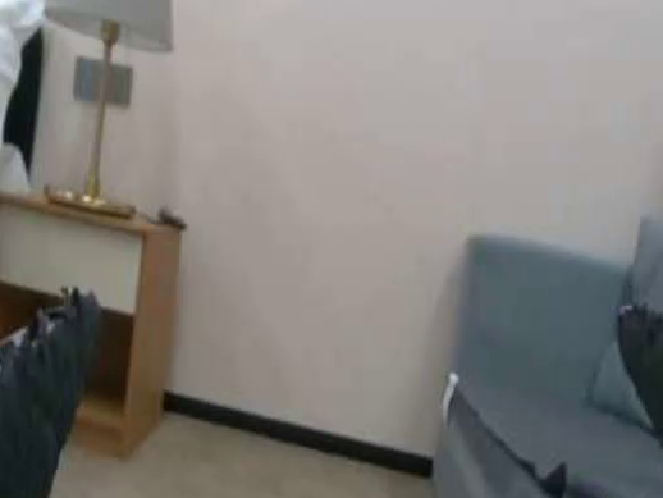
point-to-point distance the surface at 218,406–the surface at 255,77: 0.76 m.
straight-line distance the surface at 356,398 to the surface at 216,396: 0.43 m.
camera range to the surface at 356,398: 1.89 m.
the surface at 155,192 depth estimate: 1.90 m.
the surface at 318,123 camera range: 1.89 m.
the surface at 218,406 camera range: 1.90 m.
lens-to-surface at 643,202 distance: 1.85 m.
